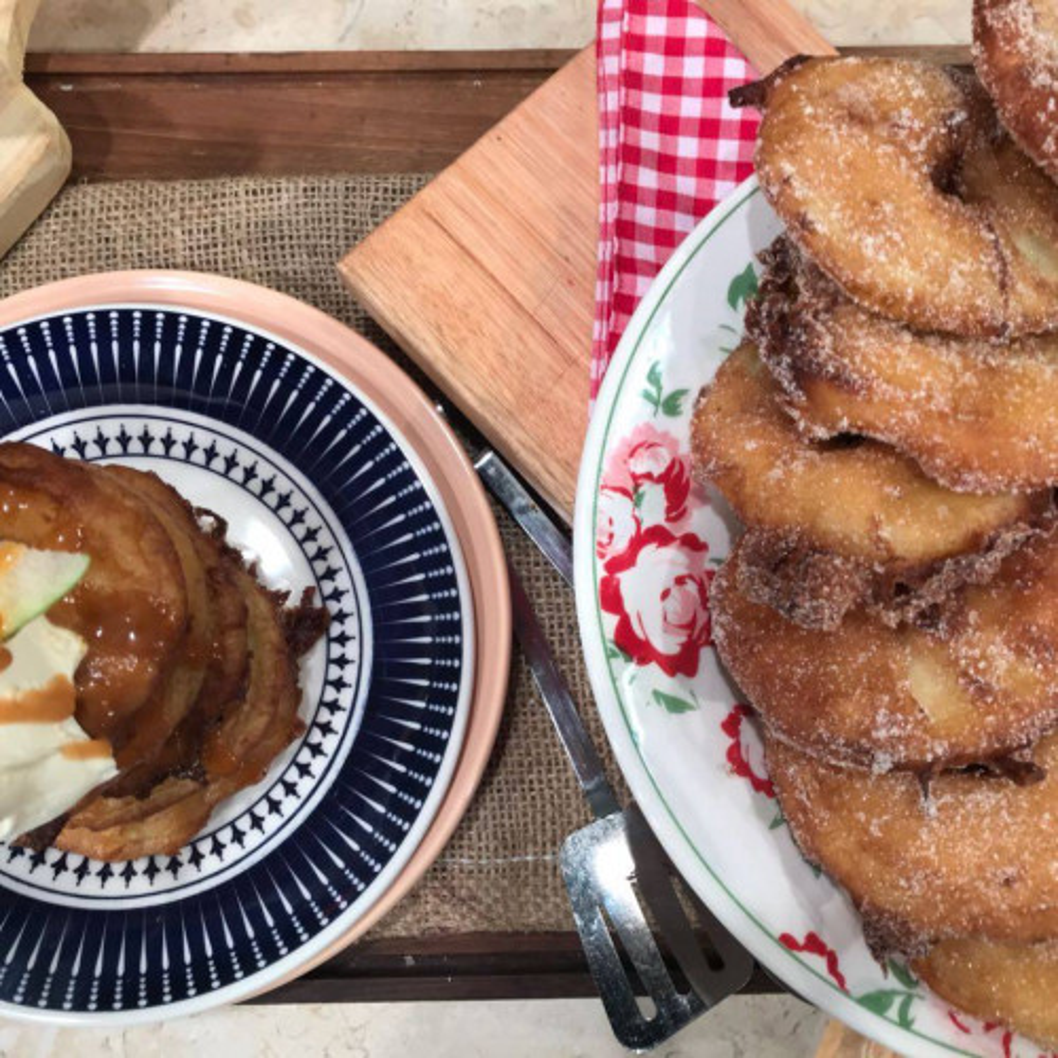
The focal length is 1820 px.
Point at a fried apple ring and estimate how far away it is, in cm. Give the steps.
Location: (841, 511)
Edges: (692, 434), (989, 574)
Apparent size = √((989 - 692)² + (574 - 434)²) = 328 px
Real size ≈ 9.6 cm
Depth = focal length · real size / apparent size = 1820 · 9.6 / 328 = 53.3 cm
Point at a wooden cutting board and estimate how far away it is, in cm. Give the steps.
Location: (504, 278)
Edges: (496, 447), (530, 96)
Apparent size = √((530 - 496)² + (447 - 96)²) = 353 px
Real size ≈ 13.7 cm
Depth = focal length · real size / apparent size = 1820 · 13.7 / 353 = 70.6 cm
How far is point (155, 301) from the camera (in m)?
0.696
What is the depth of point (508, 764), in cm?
70.9
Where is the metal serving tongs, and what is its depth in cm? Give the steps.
Location: (618, 845)
Edges: (487, 455), (678, 1031)
Apparent size = √((678 - 487)² + (1031 - 455)²) = 607 px
Real size ≈ 22.9 cm
Depth = focal length · real size / apparent size = 1820 · 22.9 / 607 = 68.7 cm
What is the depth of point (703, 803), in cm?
58.5
